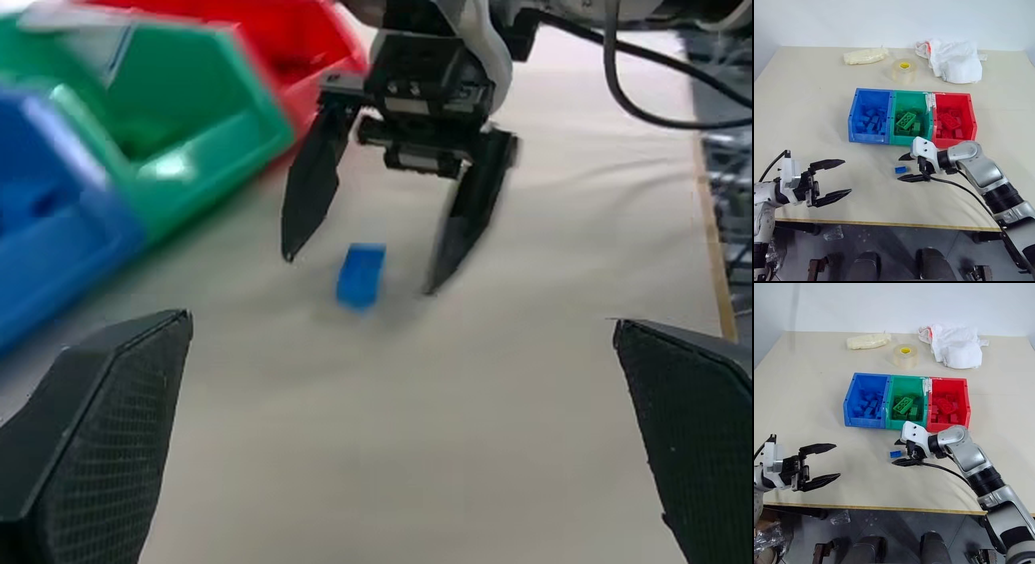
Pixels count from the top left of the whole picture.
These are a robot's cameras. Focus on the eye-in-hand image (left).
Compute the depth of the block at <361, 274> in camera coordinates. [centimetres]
24.0 centimetres.
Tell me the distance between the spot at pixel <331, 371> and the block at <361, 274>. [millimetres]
44 millimetres.
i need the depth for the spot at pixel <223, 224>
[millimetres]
291 millimetres.
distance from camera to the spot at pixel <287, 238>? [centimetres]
26.3 centimetres.
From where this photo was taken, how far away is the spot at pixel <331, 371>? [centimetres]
21.3 centimetres.
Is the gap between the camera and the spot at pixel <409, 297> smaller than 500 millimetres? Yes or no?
Yes.
